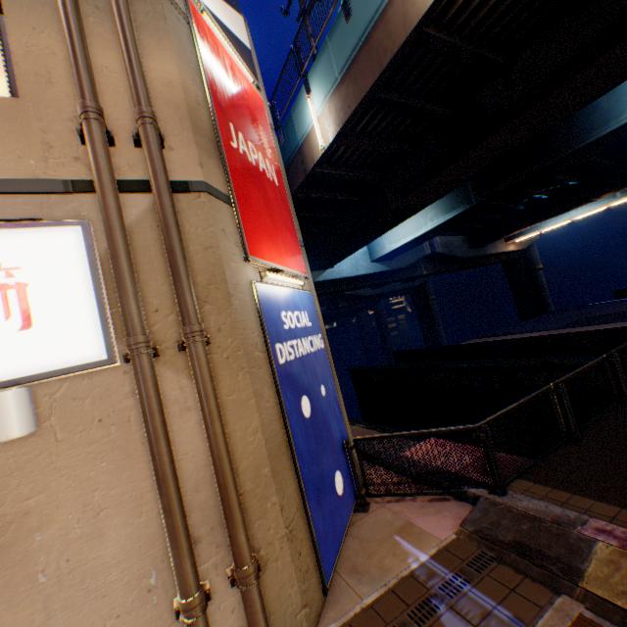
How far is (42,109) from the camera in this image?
11.4 feet

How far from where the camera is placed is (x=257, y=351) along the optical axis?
426cm

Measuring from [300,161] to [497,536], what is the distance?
11959mm

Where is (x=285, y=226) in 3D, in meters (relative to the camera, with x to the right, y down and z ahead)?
(-0.58, -1.80, 6.52)

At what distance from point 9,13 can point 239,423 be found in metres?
5.30

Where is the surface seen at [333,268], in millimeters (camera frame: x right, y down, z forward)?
(1378, -3059, 21516)

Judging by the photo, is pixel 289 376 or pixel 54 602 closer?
pixel 54 602

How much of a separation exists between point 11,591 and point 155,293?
9.53 ft

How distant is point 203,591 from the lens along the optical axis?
9.97 ft

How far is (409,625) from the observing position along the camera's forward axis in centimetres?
362

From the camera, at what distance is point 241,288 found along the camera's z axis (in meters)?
4.30

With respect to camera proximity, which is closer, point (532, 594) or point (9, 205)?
point (9, 205)

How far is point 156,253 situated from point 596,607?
6.17 meters

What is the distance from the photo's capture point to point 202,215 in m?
4.02

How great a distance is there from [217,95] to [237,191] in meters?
1.70

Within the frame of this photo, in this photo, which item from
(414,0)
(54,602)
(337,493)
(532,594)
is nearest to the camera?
(54,602)

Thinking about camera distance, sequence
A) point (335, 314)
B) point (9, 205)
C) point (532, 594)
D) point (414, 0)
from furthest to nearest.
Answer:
1. point (335, 314)
2. point (414, 0)
3. point (532, 594)
4. point (9, 205)

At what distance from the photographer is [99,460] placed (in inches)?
123

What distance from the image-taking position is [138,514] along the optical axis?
3.20 metres

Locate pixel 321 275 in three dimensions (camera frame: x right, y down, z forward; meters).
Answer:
(0.56, -2.53, 21.00)

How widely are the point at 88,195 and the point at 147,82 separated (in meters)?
1.52

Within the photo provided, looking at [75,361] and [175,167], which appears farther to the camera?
[175,167]

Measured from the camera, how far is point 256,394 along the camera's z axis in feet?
13.0
